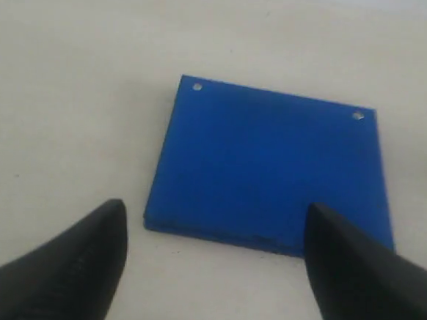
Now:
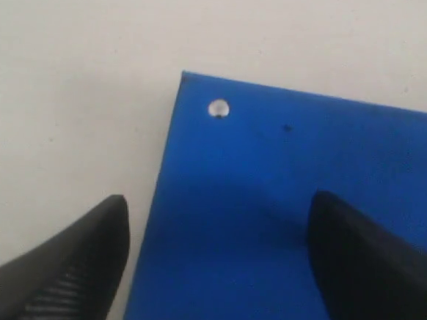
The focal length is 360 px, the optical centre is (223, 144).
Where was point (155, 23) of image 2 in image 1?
[172, 60]
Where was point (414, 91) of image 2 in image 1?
[288, 90]
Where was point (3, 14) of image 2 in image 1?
[98, 53]
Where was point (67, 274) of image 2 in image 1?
on the gripper
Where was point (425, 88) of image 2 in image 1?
[293, 90]
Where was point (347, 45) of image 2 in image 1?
[259, 72]
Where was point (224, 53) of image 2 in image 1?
[204, 73]
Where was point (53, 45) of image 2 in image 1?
[124, 67]
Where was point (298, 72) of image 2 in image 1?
[238, 81]
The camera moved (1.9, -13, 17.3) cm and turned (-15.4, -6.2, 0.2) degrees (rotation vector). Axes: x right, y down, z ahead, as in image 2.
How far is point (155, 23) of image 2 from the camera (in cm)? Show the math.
Match in image 1: (172, 60)
Lens distortion: small
Without the rotation = (172, 60) rotated by (15.4, 6.2, -0.2) degrees = (208, -50)
Shift in y = -50 - 23 = -73 px
Pixels from centre = -50 - 144 = -194 px
Depth = (focal length * move down - pixels from centre * move ahead) / shift = (360 * (-13) - (-194) * 17.3) / (-73) = (-4680 - (-3356.2)) / (-73) = -1323.8 / (-73) = 18.1 cm
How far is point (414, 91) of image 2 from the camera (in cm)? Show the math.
Match in image 1: (288, 90)
Lens distortion: small
Without the rotation = (288, 90) rotated by (15.4, 6.2, -0.2) degrees = (336, -19)
Shift in y = -19 - 91 = -110 px
Pixels from centre = -19 - 144 = -163 px
Depth = (focal length * move down - pixels from centre * move ahead) / shift = (360 * (-13) - (-163) * 17.3) / (-110) = (-4680 - (-2819.9)) / (-110) = -1860.1 / (-110) = 16.9 cm
